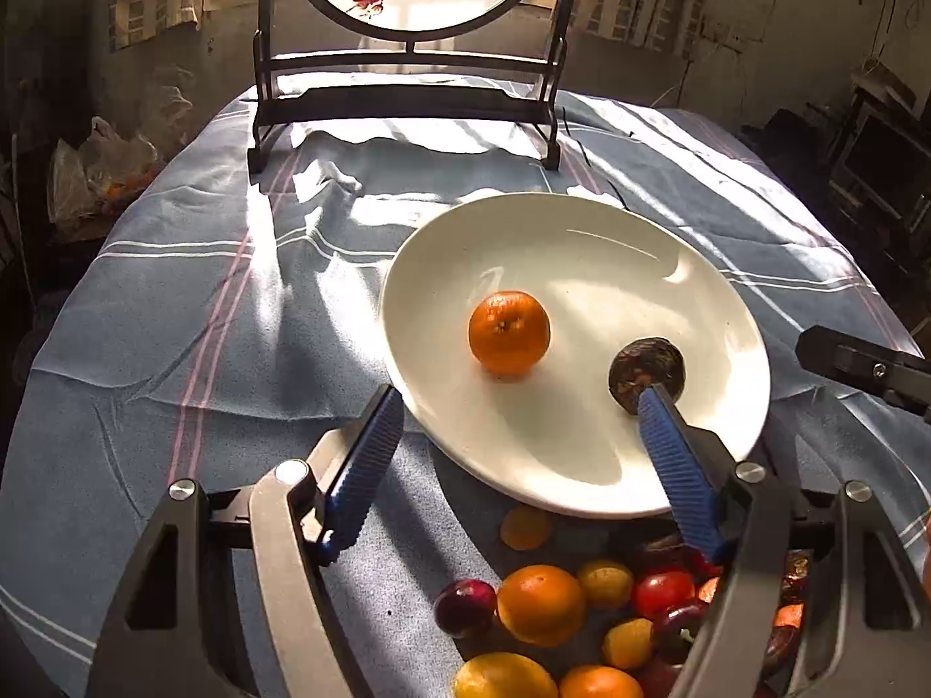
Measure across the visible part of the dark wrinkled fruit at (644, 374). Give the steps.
True size ~ 4.5 cm
Opposite edges: (608, 386), (684, 361)
Size in pixels = sqrt((684 - 608)**2 + (386 - 361)**2) = 80 px
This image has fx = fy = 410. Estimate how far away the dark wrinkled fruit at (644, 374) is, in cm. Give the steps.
Distance = focal length * true size / size in pixels = 410 * 4.5 / 80 = 23.1 cm
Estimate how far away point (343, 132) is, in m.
0.43
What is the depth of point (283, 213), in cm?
30.6
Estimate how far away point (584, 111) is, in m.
0.64
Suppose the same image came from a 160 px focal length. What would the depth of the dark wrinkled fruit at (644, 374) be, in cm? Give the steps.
Distance = focal length * true size / size in pixels = 160 * 4.5 / 80 = 9.0 cm
